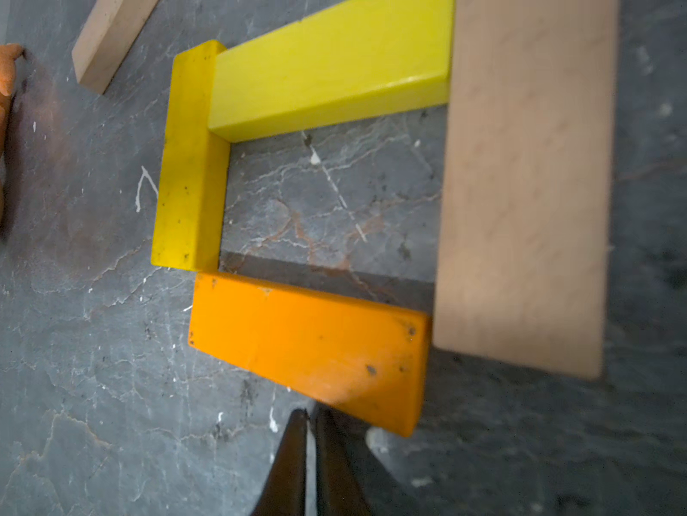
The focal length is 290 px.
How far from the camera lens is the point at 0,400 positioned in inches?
9.09

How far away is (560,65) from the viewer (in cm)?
6.5

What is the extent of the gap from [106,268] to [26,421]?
6.22 inches

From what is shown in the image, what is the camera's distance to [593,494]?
0.069m

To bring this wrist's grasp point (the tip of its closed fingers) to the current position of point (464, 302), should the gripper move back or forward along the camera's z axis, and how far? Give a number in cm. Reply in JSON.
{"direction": "back", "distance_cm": 2.6}

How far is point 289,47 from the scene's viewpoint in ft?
0.316

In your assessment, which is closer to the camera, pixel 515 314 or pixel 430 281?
pixel 515 314

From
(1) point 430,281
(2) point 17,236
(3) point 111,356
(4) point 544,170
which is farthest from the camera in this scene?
(2) point 17,236

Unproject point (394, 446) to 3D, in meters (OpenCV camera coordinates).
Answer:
(0.015, 0.051, 0.087)

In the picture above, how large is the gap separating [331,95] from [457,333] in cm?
7.1

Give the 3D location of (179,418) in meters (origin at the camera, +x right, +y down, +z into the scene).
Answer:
(-0.076, 0.069, 0.127)

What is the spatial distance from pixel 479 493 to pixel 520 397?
2.6cm

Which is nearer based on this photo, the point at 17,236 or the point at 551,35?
the point at 551,35

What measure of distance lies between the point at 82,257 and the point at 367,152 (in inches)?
8.02

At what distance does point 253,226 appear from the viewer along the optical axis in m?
0.116

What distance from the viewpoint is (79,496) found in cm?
16.0

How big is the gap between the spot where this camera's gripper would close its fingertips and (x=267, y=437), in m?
0.025

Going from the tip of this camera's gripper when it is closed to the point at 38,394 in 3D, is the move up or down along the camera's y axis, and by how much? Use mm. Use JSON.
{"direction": "down", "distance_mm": 46}

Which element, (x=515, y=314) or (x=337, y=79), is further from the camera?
(x=337, y=79)

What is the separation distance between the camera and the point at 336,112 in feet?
0.308

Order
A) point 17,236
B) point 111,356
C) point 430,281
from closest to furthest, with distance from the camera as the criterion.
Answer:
point 430,281
point 111,356
point 17,236

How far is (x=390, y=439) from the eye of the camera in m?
0.087

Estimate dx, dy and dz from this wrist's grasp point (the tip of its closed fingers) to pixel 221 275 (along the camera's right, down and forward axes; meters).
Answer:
(-0.036, -0.045, 0.008)

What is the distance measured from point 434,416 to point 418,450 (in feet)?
0.035

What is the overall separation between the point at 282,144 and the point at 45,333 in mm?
240

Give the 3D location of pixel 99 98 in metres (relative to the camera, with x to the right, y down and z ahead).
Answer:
(-0.169, -0.103, 0.183)

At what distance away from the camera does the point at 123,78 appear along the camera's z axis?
6.69 inches
